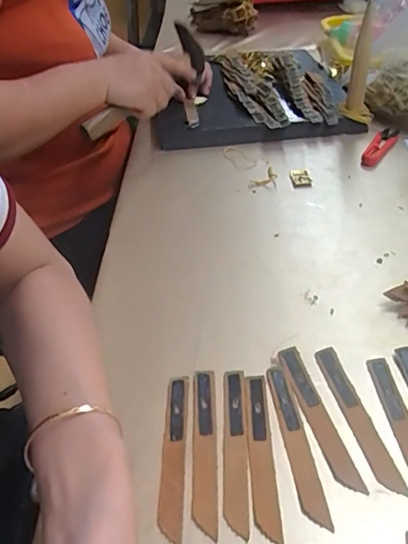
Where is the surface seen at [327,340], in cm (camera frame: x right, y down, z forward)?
(10.7, 5.9, 41.7)

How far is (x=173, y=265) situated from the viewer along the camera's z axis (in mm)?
507

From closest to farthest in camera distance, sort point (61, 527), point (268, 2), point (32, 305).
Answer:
point (61, 527) < point (32, 305) < point (268, 2)

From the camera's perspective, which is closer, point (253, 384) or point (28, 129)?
point (253, 384)

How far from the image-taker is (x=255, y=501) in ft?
1.06

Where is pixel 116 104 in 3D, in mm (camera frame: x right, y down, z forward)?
(-106, -204, 594)

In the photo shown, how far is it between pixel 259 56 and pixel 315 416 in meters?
0.69

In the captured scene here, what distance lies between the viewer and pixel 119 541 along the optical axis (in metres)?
0.21

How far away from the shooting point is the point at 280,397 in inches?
14.98

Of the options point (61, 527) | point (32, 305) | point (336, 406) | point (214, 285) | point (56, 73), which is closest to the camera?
point (61, 527)

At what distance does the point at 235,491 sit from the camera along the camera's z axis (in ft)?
1.08

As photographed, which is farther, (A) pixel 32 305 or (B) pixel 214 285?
(B) pixel 214 285

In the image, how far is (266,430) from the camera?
0.36 m

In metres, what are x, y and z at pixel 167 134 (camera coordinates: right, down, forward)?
(-0.051, -0.191, 0.676)

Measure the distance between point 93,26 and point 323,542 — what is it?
667 mm

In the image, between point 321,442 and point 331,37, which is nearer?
point 321,442

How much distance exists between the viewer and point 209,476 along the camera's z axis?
13.31 inches

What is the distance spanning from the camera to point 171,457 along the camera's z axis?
0.35 meters

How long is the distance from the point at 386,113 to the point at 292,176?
206mm

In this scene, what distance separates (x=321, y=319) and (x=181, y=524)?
0.694 ft

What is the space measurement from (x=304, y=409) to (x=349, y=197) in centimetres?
30.6

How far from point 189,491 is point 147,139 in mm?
489

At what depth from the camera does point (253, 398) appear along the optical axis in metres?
0.38
